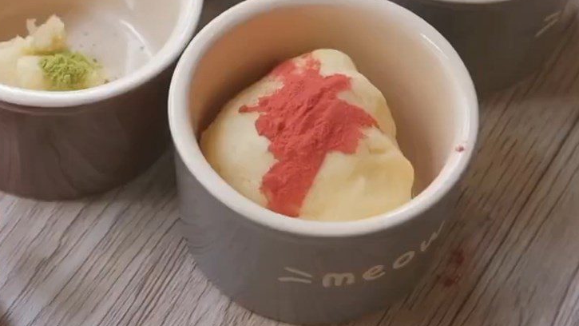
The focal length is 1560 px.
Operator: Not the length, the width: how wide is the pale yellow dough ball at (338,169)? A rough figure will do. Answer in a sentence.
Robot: It's about 0.06 meters across.
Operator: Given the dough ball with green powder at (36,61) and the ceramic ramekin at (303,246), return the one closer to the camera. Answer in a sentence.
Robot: The ceramic ramekin is nearer.
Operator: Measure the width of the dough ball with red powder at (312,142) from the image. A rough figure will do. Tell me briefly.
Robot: Around 0.06 meters, I'd say.
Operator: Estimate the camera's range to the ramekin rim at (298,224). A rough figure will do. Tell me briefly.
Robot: Maybe 0.42 meters.
